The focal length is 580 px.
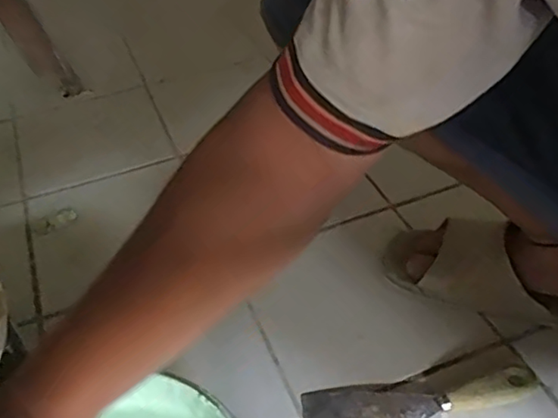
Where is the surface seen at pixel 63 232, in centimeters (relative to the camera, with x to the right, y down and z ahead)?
(-27.0, 2.9, 71.4)

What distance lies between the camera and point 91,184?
2.518 feet

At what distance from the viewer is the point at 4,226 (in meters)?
0.718

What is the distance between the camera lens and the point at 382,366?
56.3 centimetres

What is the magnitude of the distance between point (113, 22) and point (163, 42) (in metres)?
0.198

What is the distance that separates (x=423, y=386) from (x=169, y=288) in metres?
0.343

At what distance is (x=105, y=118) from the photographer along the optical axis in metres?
0.883

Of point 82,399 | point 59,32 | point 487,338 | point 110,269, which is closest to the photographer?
point 82,399

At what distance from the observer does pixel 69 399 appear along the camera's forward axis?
9.50 inches

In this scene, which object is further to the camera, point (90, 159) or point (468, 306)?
point (90, 159)

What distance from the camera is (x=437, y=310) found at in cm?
60.2

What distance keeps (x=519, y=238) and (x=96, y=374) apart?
0.461 metres

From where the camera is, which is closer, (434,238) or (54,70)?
(434,238)

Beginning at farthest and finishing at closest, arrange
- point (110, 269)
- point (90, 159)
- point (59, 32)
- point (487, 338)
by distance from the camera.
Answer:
point (59, 32) → point (90, 159) → point (487, 338) → point (110, 269)

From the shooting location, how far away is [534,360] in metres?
0.562

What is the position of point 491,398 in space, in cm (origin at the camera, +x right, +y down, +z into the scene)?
(18.7, 16.7, 50.9)

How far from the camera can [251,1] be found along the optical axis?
2031 mm

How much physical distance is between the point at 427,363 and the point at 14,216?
53.3cm

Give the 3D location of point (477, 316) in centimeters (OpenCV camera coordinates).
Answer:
(20.3, 11.1, 59.4)

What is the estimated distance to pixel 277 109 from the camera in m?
0.306

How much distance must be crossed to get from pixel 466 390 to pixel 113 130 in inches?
24.25

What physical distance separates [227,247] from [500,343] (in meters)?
0.391

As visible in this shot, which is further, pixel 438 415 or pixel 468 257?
pixel 468 257
